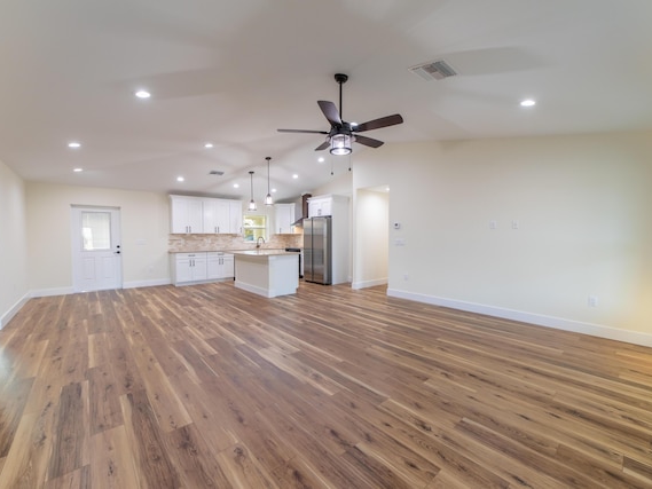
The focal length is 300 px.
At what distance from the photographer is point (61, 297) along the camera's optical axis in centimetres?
655

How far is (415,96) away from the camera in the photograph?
332 cm

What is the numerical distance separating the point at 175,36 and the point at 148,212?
6.73 m

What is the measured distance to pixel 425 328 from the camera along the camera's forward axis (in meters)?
4.13

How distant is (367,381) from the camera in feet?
8.80

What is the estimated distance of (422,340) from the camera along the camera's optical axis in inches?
144

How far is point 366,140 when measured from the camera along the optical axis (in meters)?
3.39

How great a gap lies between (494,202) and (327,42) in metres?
3.63

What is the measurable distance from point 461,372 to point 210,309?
413cm

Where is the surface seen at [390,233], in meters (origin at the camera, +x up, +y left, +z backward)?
(0.23, -1.33, -6.11)

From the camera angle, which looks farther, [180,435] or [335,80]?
[335,80]

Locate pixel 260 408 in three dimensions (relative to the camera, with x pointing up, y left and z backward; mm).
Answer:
(-1255, 494, -2315)

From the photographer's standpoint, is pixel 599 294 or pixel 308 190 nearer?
pixel 599 294

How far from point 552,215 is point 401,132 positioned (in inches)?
100

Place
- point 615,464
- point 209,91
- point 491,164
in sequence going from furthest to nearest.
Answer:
point 491,164
point 209,91
point 615,464

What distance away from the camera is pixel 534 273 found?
14.0 feet

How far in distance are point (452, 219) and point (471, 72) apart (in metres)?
2.88

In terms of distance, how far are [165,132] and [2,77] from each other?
1.80 m

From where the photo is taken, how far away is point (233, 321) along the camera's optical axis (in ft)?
15.1

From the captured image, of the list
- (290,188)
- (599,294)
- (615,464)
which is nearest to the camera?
(615,464)

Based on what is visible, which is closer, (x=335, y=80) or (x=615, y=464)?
(x=615, y=464)

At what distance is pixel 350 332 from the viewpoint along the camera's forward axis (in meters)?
3.99

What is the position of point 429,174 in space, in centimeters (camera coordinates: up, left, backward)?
(128, -191, -546)
